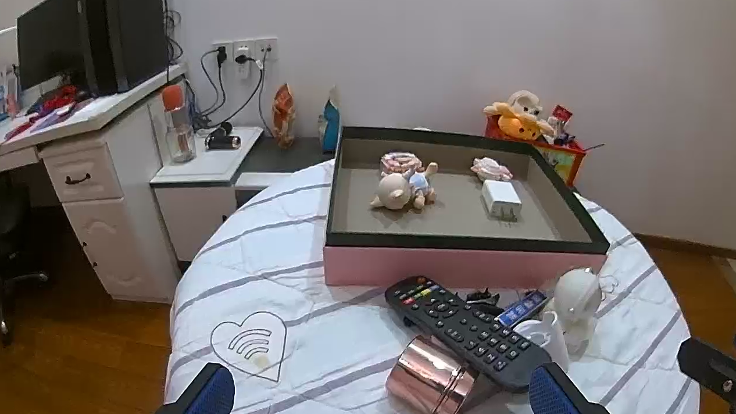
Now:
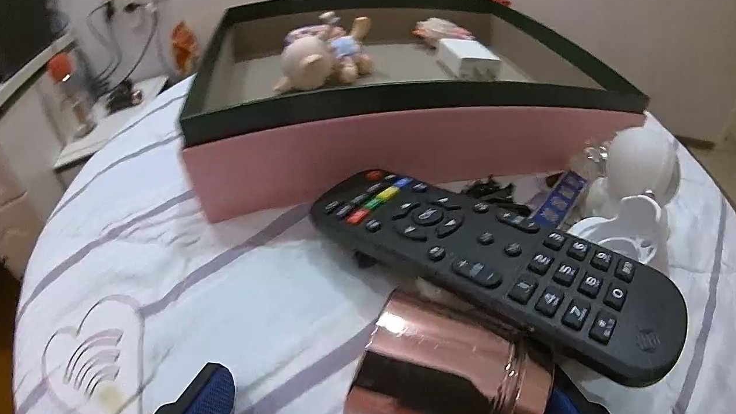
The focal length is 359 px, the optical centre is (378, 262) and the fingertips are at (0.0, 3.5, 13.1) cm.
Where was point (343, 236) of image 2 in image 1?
[399, 309]
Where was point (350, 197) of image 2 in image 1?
[407, 290]
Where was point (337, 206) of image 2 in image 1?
[400, 293]
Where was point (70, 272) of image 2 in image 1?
[232, 291]
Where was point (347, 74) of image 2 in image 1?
[418, 202]
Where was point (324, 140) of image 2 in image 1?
[399, 258]
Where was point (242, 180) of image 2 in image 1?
[351, 268]
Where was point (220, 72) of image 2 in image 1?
[337, 184]
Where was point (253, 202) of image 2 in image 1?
[354, 280]
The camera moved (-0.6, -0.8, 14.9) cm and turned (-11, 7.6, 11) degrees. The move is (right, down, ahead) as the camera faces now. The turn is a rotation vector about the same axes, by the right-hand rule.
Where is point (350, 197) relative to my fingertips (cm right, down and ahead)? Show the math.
Same point in image 1: (407, 290)
Lens distortion: small
Without the rotation = (407, 290) rotated by (11, -7.6, -11) degrees = (358, 220)
Disparity in y = 220 - 197 = 23 px
Pixels from centre = 220 - 262 = -42 px
Depth = (focal length × move down - pixels from centre × move ahead) / disparity = (359 × (-0.8) - (-42) × 14.9) / 23 = (-287.2 - (-625.8)) / 23 = 338.6 / 23 = 14.7 cm
Right of the camera = (x - centre x) × depth / focal length = (350 - 378) × 14.7 / 359 = -1.1 cm
Down from the camera = (y - centre y) × depth / focal length = (197 - 262) × 14.7 / 359 = -2.7 cm
Offset = (right, down, depth) - fingertips = (-1.1, -2.7, 14.7) - (0.0, 3.5, 13.1) = (-1.1, -6.2, 1.6) cm
Would closing now pinch that exact spot? no
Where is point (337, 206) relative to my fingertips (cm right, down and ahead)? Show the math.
Same point in image 1: (400, 293)
Lens distortion: small
Without the rotation = (400, 293) rotated by (11, -7.6, -11) degrees = (351, 224)
Disparity in y = 224 - 206 = 18 px
Pixels from centre = 224 - 262 = -38 px
Depth = (focal length × move down - pixels from centre × move ahead) / disparity = (359 × (-0.8) - (-38) × 14.9) / 18 = (-287.2 - (-566.2)) / 18 = 279 / 18 = 15.5 cm
Right of the camera = (x - centre x) × depth / focal length = (337 - 378) × 15.5 / 359 = -1.8 cm
Down from the camera = (y - centre y) × depth / focal length = (206 - 262) × 15.5 / 359 = -2.4 cm
Offset = (right, down, depth) - fingertips = (-1.8, -2.4, 15.5) - (0.0, 3.5, 13.1) = (-1.8, -5.9, 2.4) cm
Would closing now pinch that exact spot? no
